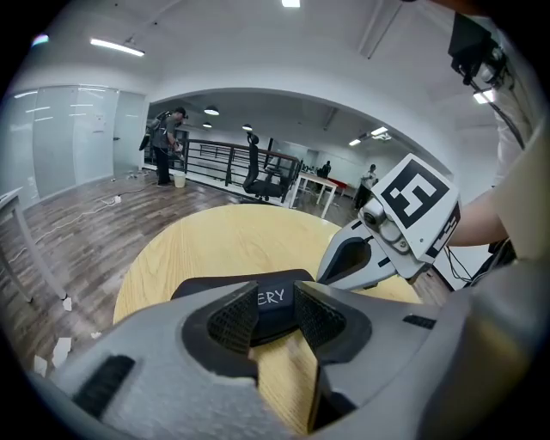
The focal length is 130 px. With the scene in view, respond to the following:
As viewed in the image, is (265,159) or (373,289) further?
(265,159)

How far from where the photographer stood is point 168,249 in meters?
0.169

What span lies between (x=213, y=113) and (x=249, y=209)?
5329 mm

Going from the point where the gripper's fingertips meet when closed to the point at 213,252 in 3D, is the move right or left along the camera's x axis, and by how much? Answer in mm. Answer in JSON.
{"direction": "left", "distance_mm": 110}

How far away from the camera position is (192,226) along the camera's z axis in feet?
0.777

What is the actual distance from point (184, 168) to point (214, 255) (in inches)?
152.93

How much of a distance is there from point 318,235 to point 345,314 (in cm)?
31.4

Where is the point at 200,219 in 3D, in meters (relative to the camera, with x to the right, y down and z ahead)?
(-0.166, 0.003, 0.266)

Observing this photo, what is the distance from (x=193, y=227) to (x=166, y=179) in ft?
10.198

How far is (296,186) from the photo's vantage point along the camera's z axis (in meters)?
2.629

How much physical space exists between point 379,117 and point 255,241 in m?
2.997

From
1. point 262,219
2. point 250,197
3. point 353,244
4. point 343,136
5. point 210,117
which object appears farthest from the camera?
point 343,136

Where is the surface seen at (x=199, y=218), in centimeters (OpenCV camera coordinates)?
(-17.0, 0.1, 26.8)

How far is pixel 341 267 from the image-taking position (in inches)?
6.68

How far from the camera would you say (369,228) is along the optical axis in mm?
141

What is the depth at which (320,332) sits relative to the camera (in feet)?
0.216

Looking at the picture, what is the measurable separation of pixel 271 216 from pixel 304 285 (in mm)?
290

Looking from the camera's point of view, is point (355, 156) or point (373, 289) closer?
point (373, 289)

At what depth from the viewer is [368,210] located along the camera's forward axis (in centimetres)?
12.5

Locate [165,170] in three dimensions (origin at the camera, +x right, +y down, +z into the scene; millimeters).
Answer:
(-2350, -1026, 2190)

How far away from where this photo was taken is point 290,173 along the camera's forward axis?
238.1 centimetres

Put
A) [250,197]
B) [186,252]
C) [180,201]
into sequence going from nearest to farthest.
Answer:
[186,252], [180,201], [250,197]

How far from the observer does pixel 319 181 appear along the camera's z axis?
242.0 cm

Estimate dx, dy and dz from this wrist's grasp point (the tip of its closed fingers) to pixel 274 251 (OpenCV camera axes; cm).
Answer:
(-0.9, 1.1, 13.8)

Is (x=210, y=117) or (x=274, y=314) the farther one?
(x=210, y=117)

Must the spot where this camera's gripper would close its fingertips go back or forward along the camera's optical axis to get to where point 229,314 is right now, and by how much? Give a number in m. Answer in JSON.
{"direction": "back", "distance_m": 0.044}

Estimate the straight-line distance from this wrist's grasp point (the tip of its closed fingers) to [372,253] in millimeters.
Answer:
107
